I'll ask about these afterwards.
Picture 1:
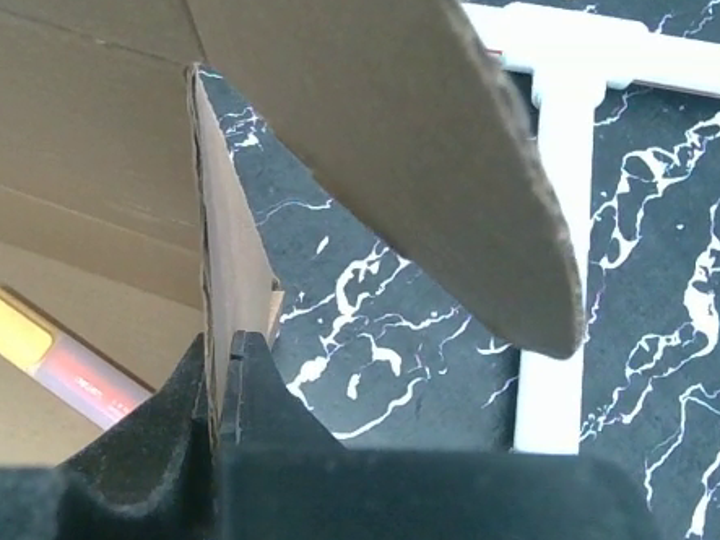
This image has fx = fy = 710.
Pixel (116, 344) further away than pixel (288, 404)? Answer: yes
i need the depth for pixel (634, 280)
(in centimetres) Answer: 36 cm
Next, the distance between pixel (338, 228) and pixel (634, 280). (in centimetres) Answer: 14 cm
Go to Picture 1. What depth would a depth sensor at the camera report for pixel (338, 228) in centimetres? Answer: 35 cm
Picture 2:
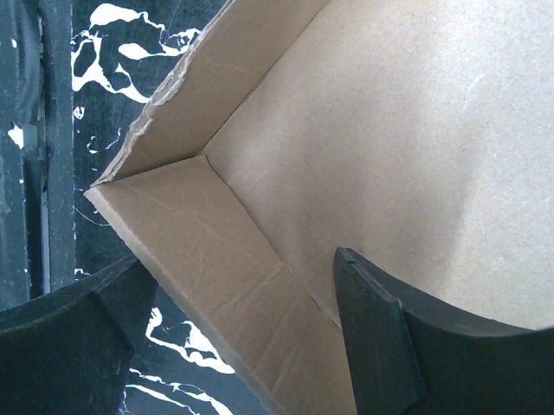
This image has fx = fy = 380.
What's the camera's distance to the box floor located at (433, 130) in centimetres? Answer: 14 cm
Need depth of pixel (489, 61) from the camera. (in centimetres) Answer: 13 cm
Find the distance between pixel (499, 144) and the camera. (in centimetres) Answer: 13 cm
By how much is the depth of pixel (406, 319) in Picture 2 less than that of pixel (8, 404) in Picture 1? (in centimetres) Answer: 21 cm
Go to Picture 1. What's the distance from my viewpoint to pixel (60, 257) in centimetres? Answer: 31 cm
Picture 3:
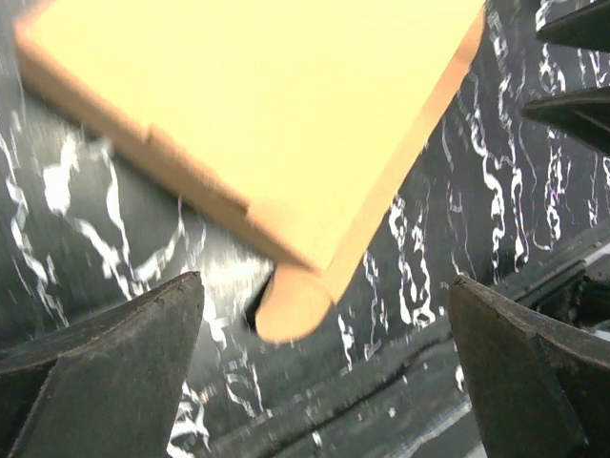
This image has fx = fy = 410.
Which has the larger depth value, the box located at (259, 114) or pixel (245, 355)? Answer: pixel (245, 355)
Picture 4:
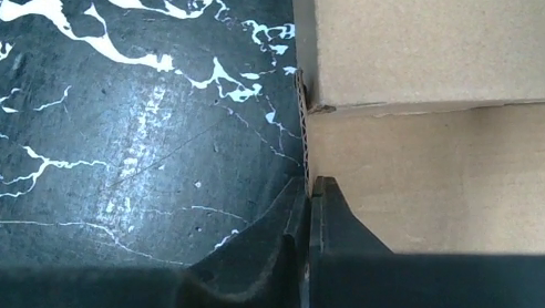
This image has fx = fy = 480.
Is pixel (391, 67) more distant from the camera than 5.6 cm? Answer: yes
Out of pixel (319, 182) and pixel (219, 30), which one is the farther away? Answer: pixel (219, 30)
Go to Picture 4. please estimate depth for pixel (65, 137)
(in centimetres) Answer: 17 cm
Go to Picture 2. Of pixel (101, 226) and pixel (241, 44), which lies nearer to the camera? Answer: pixel (241, 44)
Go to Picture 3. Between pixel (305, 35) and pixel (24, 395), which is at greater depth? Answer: pixel (305, 35)
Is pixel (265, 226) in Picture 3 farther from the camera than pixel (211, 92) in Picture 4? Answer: yes
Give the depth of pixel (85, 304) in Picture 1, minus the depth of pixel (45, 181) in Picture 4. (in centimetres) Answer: 14 cm
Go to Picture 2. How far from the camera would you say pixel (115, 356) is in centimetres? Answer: 10 cm
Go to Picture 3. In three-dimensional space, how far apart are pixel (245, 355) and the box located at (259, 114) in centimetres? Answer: 16 cm
